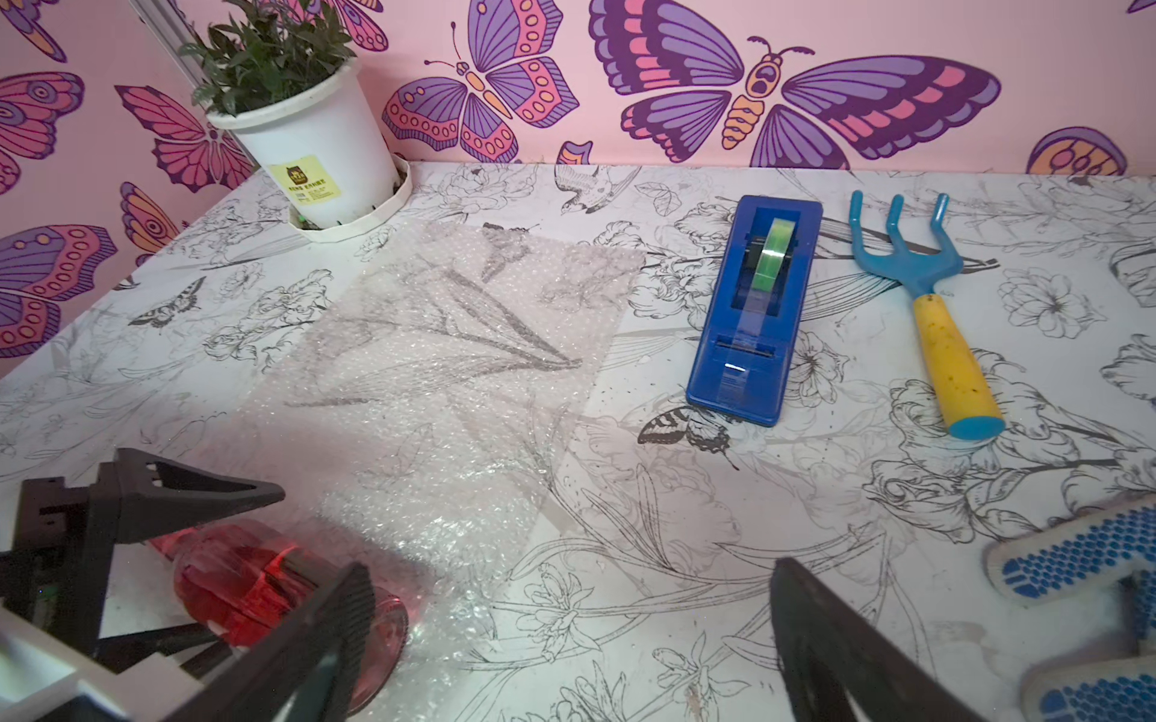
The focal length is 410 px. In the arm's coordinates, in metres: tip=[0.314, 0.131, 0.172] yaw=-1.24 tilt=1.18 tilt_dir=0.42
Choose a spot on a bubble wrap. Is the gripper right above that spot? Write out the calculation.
Bubble wrap: at (451, 350)
Spot straight below the gripper: (627, 664)
Gap right in the image ≈ -0.141 m
Gap up in the image ≈ 0.217 m
Image right, in the arm's axes = (cos(yaw), sin(yaw)) = (cos(-1.24), sin(-1.24)) = (0.325, -0.946)
Image up, in the arm's axes = (-sin(yaw), cos(yaw)) = (0.946, 0.325)
Move = gap right × image right + gap up × image up = -0.141 × (0.325, -0.946) + 0.217 × (0.946, 0.325) = (0.159, 0.204) m
Goal = tip + move = (0.314, 0.131) + (0.159, 0.204) = (0.473, 0.335) m
Distance to move = √(0.159² + 0.204²) = 0.259 m
Lined up (within 0.02 m)? 0.259 ≥ 0.02, so no
